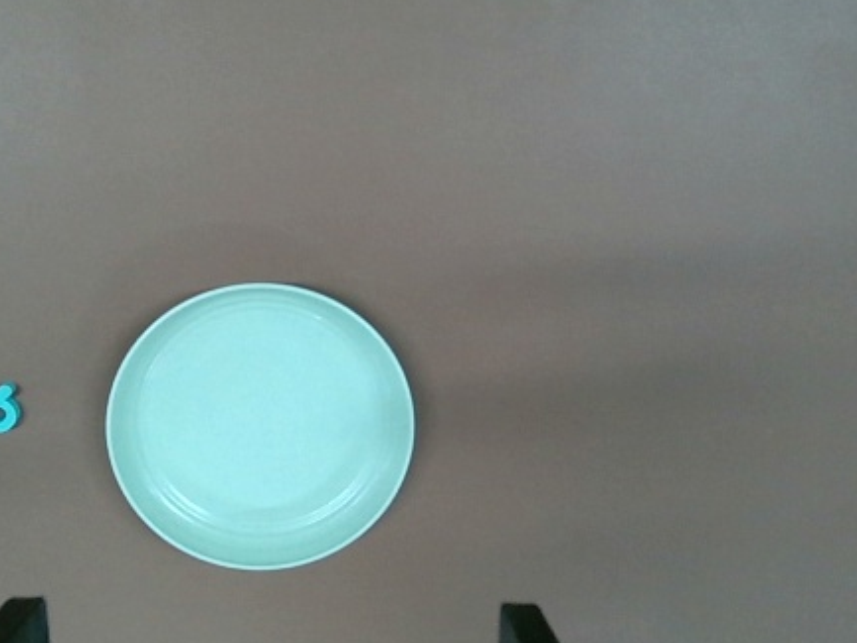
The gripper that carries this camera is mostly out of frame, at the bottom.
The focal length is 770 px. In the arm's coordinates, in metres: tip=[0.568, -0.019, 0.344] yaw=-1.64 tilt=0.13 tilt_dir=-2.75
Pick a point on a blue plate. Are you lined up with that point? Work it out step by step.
Blue plate: at (262, 408)
Spot straight below the gripper: (277, 314)
Gap right in the picture: about -0.013 m
Gap up in the picture: about -0.065 m
Picture right, in the arm's axes = (cos(yaw), sin(yaw)) = (cos(-1.64), sin(-1.64)) = (-0.069, -0.998)
Picture up, in the arm's axes = (-sin(yaw), cos(yaw)) = (0.998, -0.069)
Move = gap right * picture right + gap up * picture up = -0.013 * (-0.069, -0.998) + (-0.065) * (0.998, -0.069) = (-0.064, 0.017) m
New position = tip + move = (0.568, -0.019) + (-0.064, 0.017) = (0.504, -0.002) m
Length of the move = sqrt((-0.064)^2 + 0.017^2) = 0.066 m
Lined up (within 0.02 m)? 0.066 >= 0.02, so no
